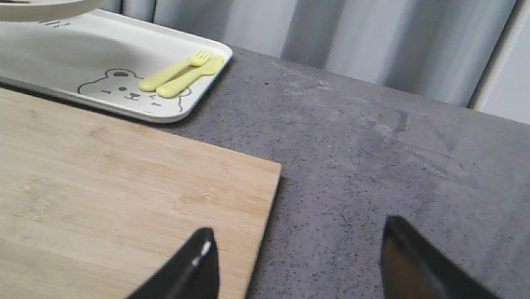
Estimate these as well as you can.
Q1. Shift needed to aim at the round white plate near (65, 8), excluding any forward motion?
(A) right: 0.227 metres; up: 0.025 metres (B) right: 0.227 metres; down: 0.025 metres (C) left: 0.227 metres; down: 0.025 metres (D) left: 0.227 metres; up: 0.025 metres
A1. (D)

Q2. Measured only along the gripper's pointing direction, how far away from the fingertips is the round white plate?
(A) 0.744 metres (B) 0.359 metres
A2. (B)

